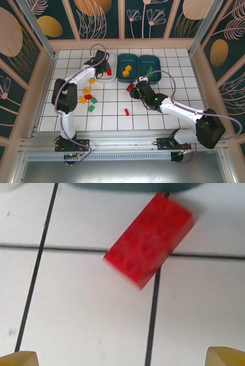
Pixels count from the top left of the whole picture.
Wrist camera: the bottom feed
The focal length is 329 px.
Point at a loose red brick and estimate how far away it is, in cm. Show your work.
Location: (148, 239)
Endpoints: (121, 273), (179, 204)
Size in the image = √((179 - 121)² + (273 - 204)²) = 90 px
Real size ≈ 6.3 cm
Depth = focal length · real size / size in the image = 329 · 6.3 / 90 = 23.0 cm
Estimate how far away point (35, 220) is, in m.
0.28
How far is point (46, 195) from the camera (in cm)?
29.2
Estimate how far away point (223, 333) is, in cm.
21.0
